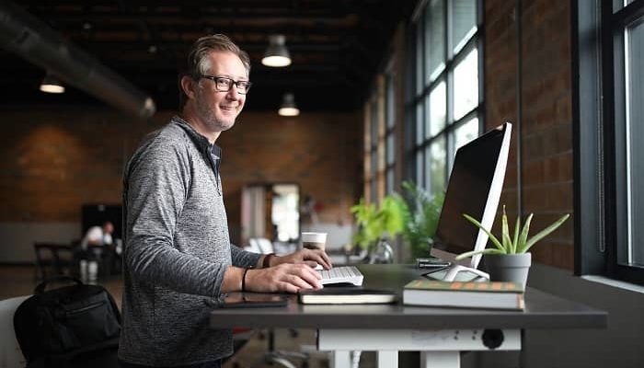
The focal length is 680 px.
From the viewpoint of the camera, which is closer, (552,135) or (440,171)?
(552,135)

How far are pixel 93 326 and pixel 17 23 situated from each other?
17.4 feet

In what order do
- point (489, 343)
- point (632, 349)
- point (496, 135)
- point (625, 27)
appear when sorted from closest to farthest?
1. point (489, 343)
2. point (496, 135)
3. point (632, 349)
4. point (625, 27)

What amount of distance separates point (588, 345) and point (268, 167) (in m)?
13.1

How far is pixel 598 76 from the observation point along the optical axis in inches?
107

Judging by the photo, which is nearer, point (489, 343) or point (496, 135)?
point (489, 343)

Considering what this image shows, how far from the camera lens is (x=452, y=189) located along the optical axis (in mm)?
2242

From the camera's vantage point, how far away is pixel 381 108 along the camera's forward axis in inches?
440

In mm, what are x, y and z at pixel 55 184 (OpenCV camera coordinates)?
(-6130, 11, 15555)

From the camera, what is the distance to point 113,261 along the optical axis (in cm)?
1359

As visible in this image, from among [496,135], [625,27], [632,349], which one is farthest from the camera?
[625,27]

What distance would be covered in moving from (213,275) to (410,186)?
14.6 ft

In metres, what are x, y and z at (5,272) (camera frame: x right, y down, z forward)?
(-6.42, 1.80, 13.72)

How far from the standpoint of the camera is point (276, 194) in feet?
49.1

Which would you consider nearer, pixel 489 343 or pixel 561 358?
pixel 489 343

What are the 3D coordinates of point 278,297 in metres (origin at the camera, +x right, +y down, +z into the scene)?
(-0.10, 0.27, 1.61)

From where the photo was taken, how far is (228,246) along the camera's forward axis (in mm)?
1985

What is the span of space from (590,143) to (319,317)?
1728mm

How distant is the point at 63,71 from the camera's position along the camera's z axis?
28.8 feet

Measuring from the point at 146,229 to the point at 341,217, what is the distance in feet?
45.4

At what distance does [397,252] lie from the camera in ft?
27.3

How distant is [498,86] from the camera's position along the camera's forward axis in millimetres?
3984

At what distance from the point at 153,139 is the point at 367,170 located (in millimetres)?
11690
